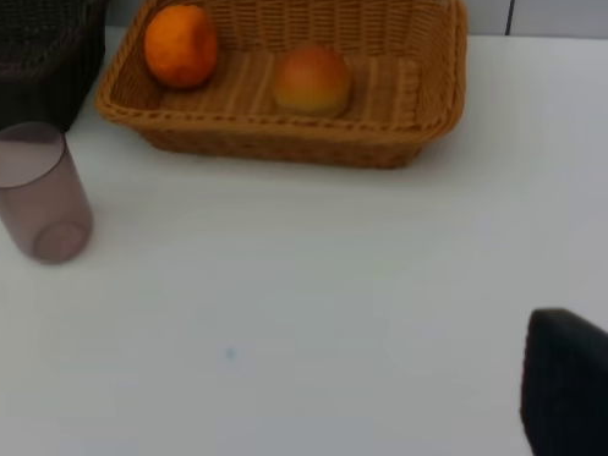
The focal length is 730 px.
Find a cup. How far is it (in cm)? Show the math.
Pixel: (36, 190)
Endpoints: (5, 128), (70, 259)
Size in the image = √((70 - 5)² + (259 - 128)²) = 146 px
True size ≈ 11.3 cm
Distance from the camera = focal length · true size / size in the image = 730 · 11.3 / 146 = 56.5 cm
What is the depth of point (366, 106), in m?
0.641
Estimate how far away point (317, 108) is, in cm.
61.6
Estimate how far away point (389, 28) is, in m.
0.670
